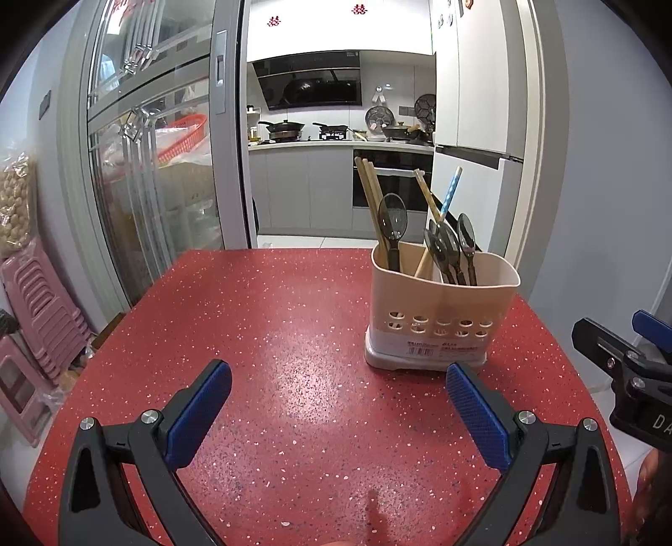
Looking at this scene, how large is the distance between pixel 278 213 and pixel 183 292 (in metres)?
1.759

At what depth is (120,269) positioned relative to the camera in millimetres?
752

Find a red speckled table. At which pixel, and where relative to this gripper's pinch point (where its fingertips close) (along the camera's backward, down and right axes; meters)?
(273, 336), offset (-0.215, 0.033, -0.090)

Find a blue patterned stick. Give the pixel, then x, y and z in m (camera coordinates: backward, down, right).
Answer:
(450, 193), at (-0.284, -0.116, 0.138)

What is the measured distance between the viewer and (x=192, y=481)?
164 millimetres

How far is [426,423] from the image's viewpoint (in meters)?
0.231

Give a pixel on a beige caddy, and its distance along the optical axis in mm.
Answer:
(441, 311), 235 mm

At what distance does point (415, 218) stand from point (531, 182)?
62.93 inches

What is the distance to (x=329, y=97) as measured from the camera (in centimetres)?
188.4

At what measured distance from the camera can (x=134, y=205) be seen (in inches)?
23.06

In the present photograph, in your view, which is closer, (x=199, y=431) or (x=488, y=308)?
(x=199, y=431)

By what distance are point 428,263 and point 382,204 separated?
0.083 m

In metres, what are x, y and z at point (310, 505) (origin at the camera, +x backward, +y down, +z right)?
(-0.162, 0.184, -0.024)

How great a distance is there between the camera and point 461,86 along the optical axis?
26.27 inches

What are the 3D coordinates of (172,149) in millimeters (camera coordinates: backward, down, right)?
(-561, -403, -485)

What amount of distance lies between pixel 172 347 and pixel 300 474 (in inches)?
10.08

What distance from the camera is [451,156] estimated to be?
0.930 meters

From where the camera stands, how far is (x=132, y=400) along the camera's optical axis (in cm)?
22.6

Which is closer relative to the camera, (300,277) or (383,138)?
(300,277)
